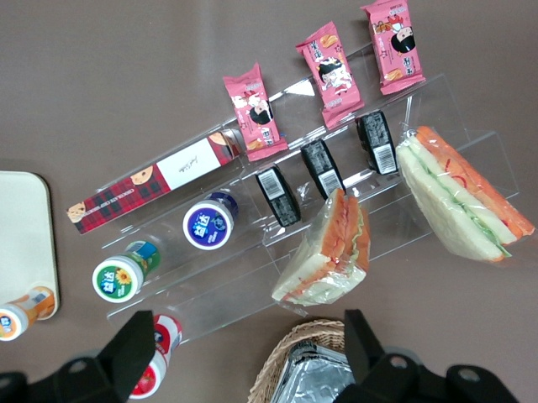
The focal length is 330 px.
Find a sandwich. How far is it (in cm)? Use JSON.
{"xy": [473, 220], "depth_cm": 28.5}
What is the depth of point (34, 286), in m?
0.575
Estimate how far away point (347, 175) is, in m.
0.510
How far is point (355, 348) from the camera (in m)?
0.117
